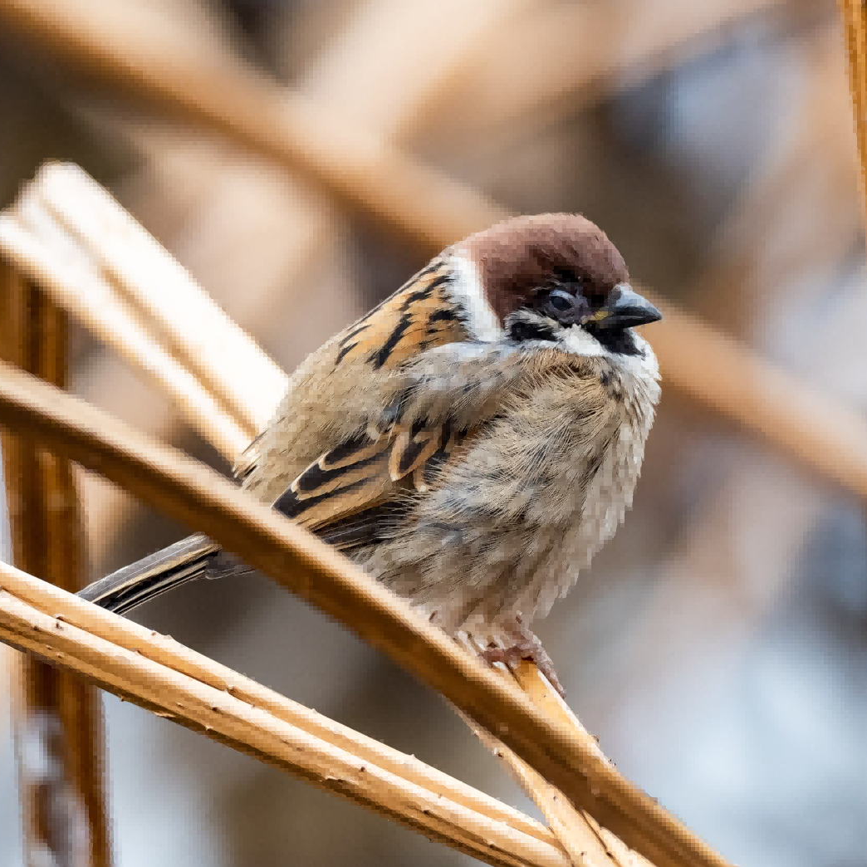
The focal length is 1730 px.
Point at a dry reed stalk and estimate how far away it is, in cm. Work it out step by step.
Location: (134, 302)
Edge pixels: (22, 193), (266, 420)
Apparent size = √((266 - 22)² + (420 - 193)²) = 333 px
Actual size ≈ 5.6 cm
Depth = focal length × actual size / apparent size = 1730 × 5.6 / 333 = 29.1 cm
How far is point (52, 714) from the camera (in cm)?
24.8
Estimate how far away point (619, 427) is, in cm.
32.2
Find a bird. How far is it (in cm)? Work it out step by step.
Location: (458, 435)
Edge pixels: (119, 612), (646, 302)
Apparent size = √((646 - 119)² + (612 - 302)²) = 611 px
Actual size ≈ 11.2 cm
Depth = focal length × actual size / apparent size = 1730 × 11.2 / 611 = 31.7 cm
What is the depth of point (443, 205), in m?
0.337
